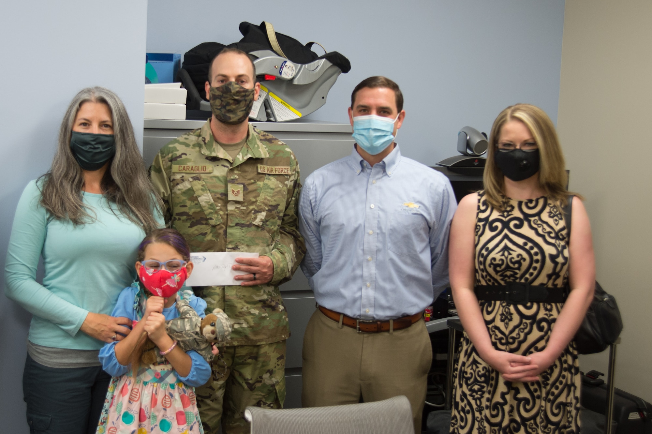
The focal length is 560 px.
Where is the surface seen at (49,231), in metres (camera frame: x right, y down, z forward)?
(-0.87, 0.05, 1.75)

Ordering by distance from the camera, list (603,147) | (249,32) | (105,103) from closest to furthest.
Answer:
1. (105,103)
2. (249,32)
3. (603,147)

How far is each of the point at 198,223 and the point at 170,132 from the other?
0.64 m

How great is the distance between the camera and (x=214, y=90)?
79.4 inches

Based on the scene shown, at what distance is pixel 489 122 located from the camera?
370 cm

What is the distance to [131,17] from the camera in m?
2.03

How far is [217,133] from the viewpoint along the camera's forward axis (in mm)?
2100

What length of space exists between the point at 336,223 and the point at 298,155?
0.68 meters

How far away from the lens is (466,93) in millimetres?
3639

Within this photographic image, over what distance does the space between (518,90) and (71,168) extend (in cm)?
293

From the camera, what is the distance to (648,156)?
3109mm

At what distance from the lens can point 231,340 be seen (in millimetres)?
2045

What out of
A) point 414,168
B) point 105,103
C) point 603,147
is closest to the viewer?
point 105,103

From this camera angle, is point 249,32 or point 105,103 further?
point 249,32

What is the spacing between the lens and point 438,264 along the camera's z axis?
221 centimetres

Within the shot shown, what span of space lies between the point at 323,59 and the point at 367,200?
101 cm

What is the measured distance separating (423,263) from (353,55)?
1729 millimetres

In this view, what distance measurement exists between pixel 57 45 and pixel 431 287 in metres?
1.62

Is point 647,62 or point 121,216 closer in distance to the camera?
point 121,216

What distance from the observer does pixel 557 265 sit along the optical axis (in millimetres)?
1802

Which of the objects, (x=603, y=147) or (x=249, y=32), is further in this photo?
(x=603, y=147)

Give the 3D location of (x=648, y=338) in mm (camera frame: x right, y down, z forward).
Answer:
(1778, 671, 3088)

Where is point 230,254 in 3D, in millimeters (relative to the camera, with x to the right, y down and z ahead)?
(-346, 137, 2029)
